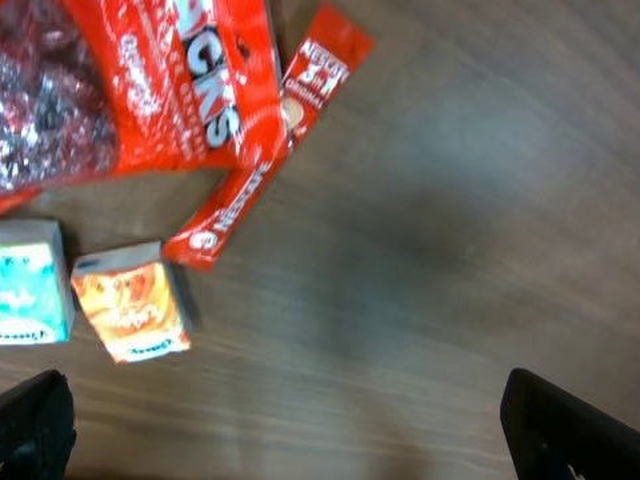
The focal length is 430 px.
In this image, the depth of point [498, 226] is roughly 319mm.
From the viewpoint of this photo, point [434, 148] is 265mm away.
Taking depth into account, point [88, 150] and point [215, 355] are 200mm apart.
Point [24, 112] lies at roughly 153mm from the camera.
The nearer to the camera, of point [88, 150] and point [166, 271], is point [88, 150].
